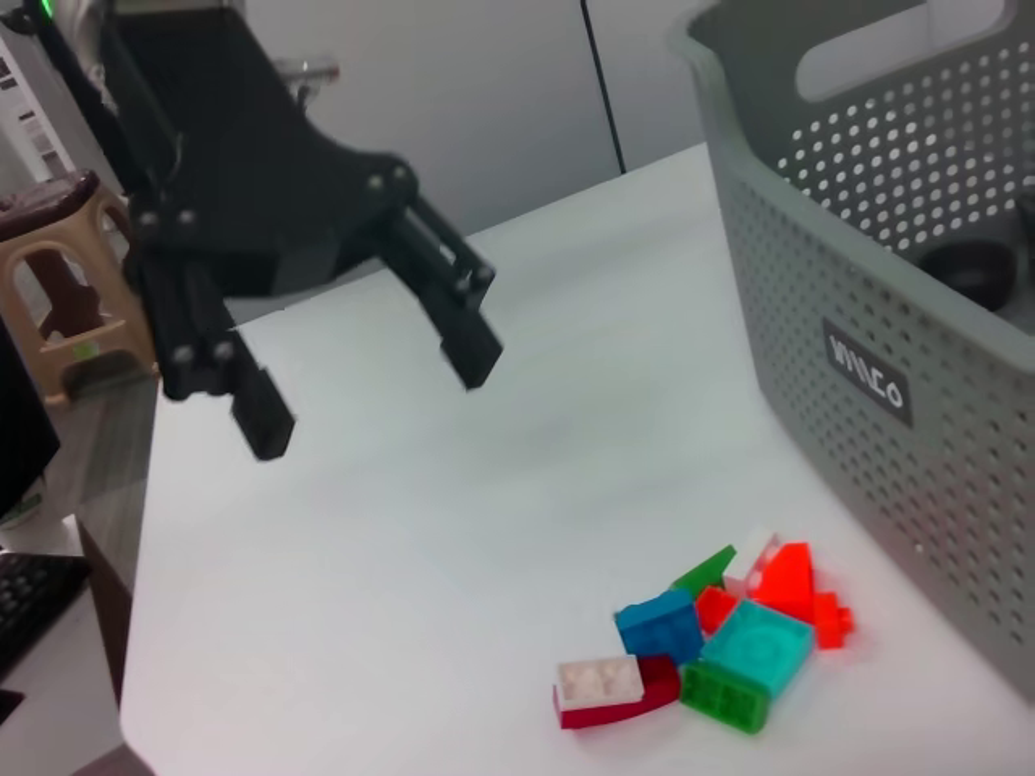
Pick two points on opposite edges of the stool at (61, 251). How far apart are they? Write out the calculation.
Physical size ≈ 45.7 cm
Opposite edges: (48, 182), (83, 361)
Size in pixels = √((83 - 48)² + (361 - 182)²) = 182 px
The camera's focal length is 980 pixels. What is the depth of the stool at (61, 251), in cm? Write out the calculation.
Depth = focal length · physical size / size in pixels = 980 · 45.7 / 182 = 246.1 cm
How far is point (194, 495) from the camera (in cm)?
60.2
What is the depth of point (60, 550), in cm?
96.3
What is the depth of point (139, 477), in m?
2.148
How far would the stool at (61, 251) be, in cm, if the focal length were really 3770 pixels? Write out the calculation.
Depth = focal length · physical size / size in pixels = 3770 · 45.7 / 182 = 946.6 cm
